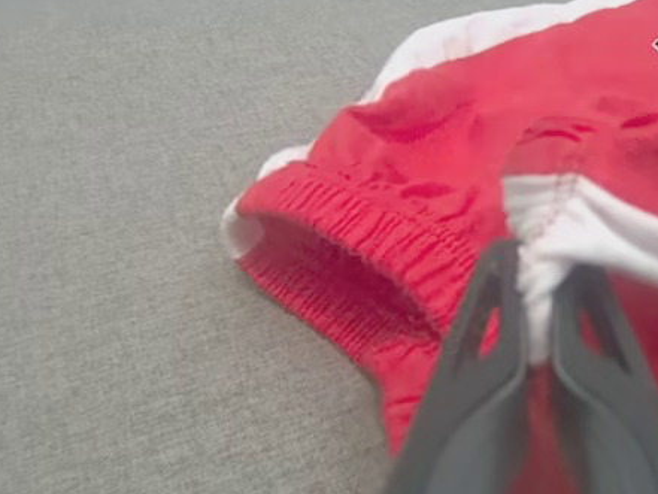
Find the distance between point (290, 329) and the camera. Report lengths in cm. 21.2 centimetres.
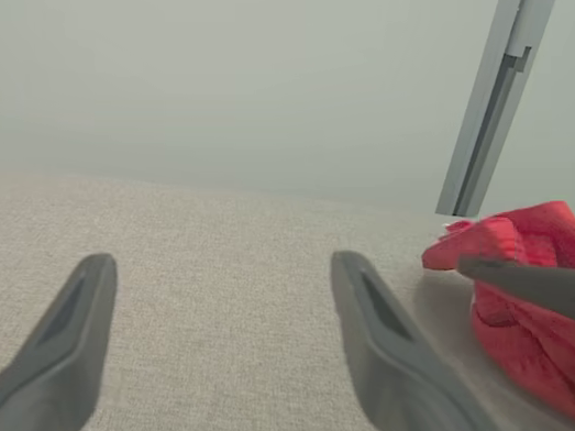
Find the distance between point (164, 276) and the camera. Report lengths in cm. 35.1 centimetres.
